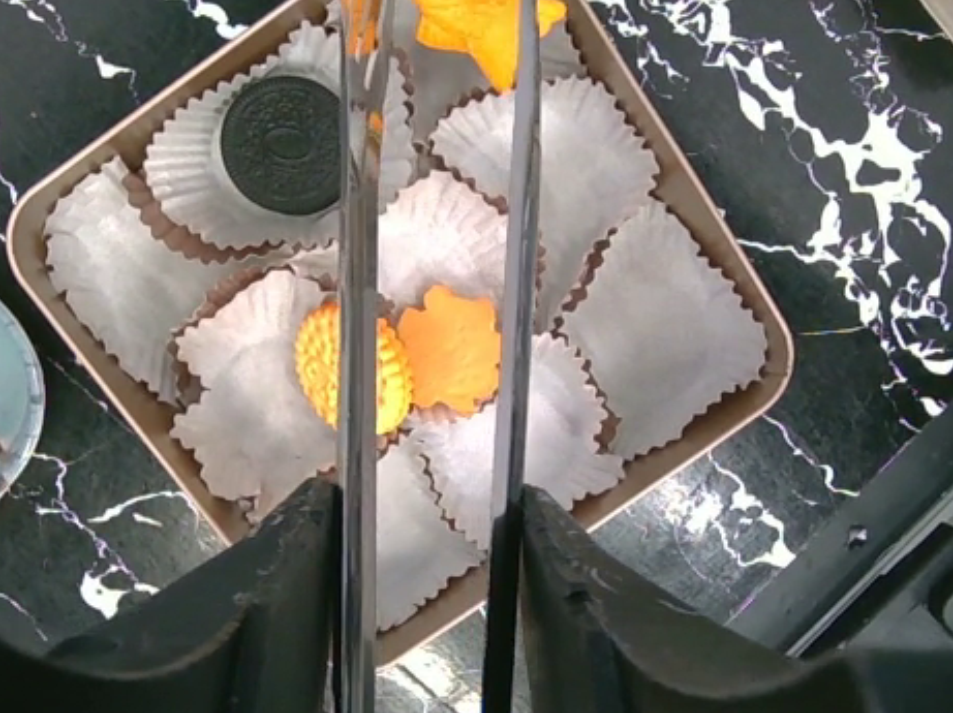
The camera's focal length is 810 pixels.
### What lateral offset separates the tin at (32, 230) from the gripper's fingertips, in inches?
Maybe 5.0 in left.

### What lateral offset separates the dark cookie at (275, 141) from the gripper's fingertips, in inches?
Maybe 2.2 in left.

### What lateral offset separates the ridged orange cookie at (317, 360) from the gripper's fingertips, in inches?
Maybe 1.6 in left.

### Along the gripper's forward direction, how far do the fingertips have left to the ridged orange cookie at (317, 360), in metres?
Looks like 0.102 m.

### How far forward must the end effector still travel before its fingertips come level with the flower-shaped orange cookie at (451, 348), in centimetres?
It's 11.0 cm.

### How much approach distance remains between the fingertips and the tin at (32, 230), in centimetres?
Approx. 11.7 cm.

